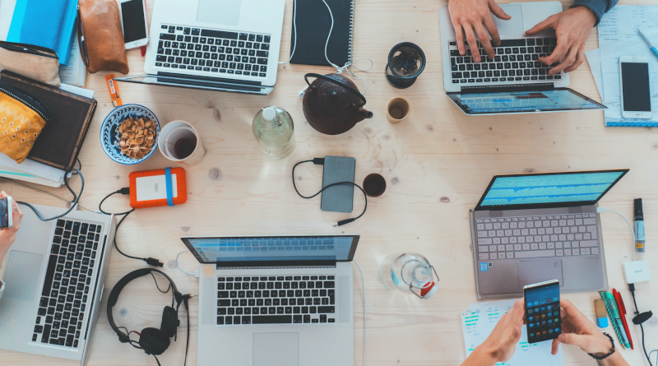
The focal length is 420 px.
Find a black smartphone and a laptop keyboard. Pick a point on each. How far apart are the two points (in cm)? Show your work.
Black smartphone: at (543, 311), depth ~ 89.4 cm
Laptop keyboard: at (67, 284), depth ~ 92.4 cm
Gap across the image ~ 102.4 cm
Depth gap = 92.4 - 89.4 = 3.0 cm
Straight-line distance = sqrt(gap across the image**2 + depth gap**2) = sqrt(102.4**2 + 3.0**2) = 102.4 cm
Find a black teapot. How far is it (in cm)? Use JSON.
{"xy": [333, 104], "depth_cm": 85.3}
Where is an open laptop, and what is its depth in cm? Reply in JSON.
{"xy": [541, 232], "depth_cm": 99.2}
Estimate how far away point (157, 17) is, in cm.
100.7
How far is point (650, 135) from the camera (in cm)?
105.2
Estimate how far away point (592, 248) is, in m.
1.00
